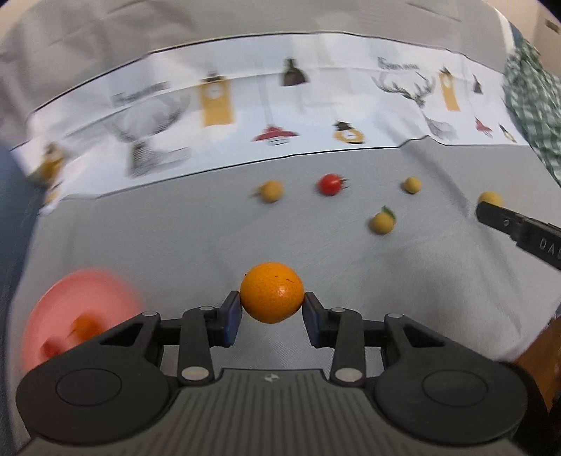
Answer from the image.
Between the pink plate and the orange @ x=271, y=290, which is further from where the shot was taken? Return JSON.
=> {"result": "pink plate"}
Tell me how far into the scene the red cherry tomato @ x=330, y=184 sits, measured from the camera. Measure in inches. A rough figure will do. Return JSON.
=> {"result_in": 14}
